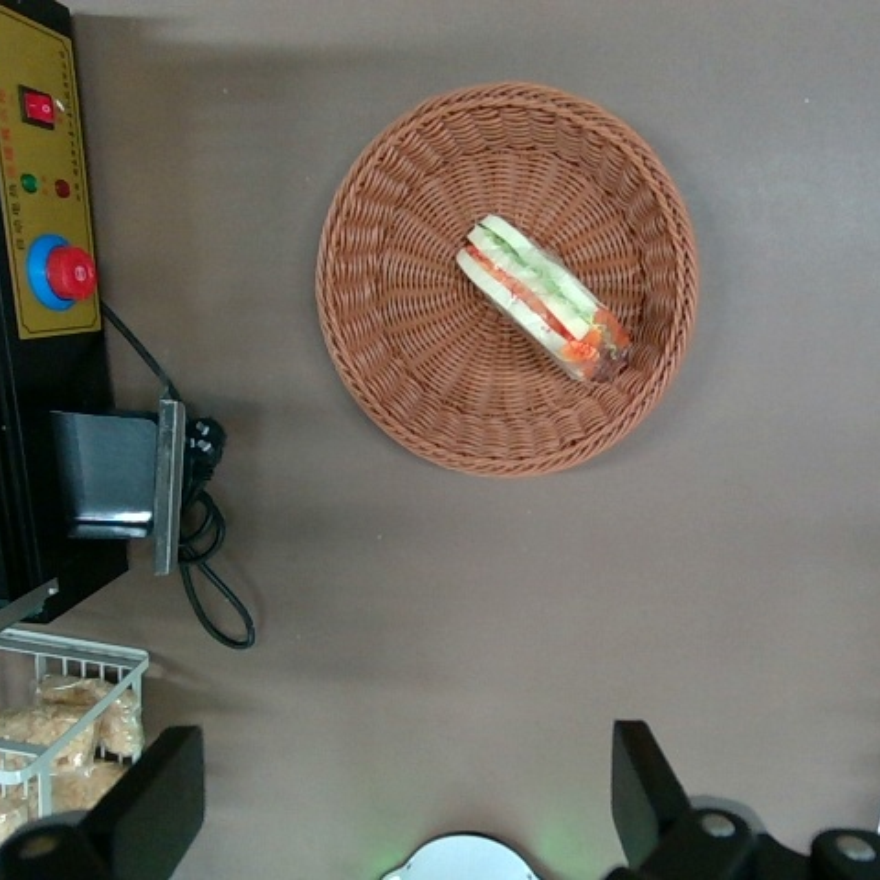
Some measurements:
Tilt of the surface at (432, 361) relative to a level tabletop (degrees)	1
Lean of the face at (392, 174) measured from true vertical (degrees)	29
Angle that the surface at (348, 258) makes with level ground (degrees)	59
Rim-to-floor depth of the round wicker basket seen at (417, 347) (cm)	4.8
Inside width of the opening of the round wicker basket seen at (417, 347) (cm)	27.5
